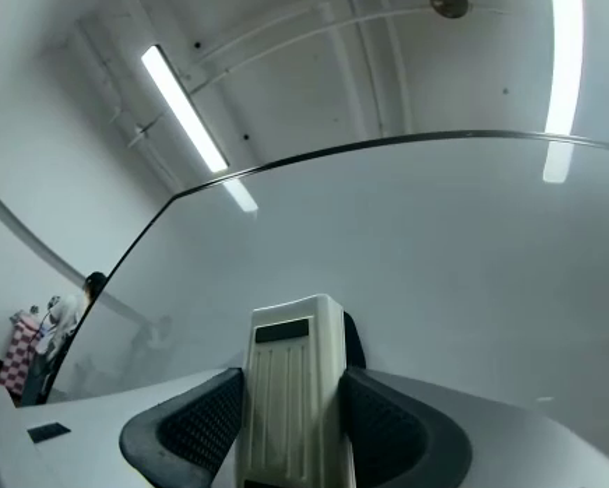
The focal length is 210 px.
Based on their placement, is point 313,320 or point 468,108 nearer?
point 313,320

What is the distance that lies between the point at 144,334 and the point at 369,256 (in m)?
0.263

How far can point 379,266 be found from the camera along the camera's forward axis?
0.153m

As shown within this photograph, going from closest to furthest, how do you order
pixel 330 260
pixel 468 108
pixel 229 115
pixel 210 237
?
pixel 330 260 → pixel 210 237 → pixel 468 108 → pixel 229 115

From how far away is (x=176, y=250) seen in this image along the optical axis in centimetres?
30.1

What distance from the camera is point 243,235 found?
9.85 inches

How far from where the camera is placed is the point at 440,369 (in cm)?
9.2

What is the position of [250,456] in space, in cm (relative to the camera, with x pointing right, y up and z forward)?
(-2.5, -9.8, 6.9)

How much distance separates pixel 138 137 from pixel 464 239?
3045mm

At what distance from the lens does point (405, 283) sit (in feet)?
0.446

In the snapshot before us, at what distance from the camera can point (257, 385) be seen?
0.088 metres

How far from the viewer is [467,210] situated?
15.6 centimetres

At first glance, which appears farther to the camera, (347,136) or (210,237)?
(347,136)

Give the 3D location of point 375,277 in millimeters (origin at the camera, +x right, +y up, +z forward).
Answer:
(52, -24, 148)

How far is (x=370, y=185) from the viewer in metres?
0.225

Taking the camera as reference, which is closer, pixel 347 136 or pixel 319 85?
pixel 319 85

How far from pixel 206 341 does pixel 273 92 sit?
2205mm

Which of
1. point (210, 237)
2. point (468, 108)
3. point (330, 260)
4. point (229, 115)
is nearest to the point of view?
point (330, 260)

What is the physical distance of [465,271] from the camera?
4.84 inches

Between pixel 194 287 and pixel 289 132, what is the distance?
216.3 centimetres

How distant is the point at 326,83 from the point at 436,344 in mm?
2106

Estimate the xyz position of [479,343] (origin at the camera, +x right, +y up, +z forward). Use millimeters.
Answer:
(100, -54, 92)

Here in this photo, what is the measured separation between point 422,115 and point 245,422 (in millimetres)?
2273
